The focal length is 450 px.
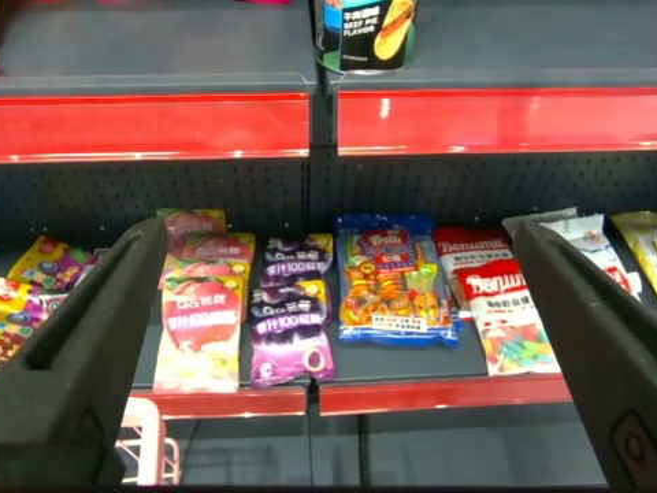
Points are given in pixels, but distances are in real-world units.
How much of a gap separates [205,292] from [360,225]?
10.56 inches

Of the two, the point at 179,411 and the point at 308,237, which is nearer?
the point at 179,411

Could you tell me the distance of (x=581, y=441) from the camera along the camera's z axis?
960 millimetres

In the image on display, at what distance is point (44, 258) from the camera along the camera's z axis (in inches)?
27.33

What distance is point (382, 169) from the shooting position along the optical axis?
70.3cm

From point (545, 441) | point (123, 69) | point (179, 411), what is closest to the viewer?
point (123, 69)

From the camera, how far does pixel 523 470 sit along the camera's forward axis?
3.006 ft

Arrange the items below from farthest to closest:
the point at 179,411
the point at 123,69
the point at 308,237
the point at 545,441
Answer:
the point at 545,441, the point at 308,237, the point at 179,411, the point at 123,69

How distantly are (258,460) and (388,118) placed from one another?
0.804m

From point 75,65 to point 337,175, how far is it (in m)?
0.450

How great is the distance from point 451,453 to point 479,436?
0.077 m

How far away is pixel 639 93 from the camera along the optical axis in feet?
0.950

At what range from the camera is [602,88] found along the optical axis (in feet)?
0.935

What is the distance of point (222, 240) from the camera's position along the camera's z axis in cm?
72.8

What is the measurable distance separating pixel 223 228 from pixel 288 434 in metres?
0.464

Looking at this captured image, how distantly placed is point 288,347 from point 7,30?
446 millimetres

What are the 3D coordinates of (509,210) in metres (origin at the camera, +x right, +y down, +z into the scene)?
(0.318, -0.063, 0.798)

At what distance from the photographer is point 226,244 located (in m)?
0.719

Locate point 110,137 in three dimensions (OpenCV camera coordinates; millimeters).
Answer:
(-139, -69, 275)

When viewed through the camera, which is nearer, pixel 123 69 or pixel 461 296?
pixel 123 69

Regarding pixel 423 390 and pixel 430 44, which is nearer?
pixel 430 44

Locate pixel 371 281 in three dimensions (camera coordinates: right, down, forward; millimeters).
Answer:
(62, 52, 657)

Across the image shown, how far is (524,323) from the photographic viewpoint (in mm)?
627
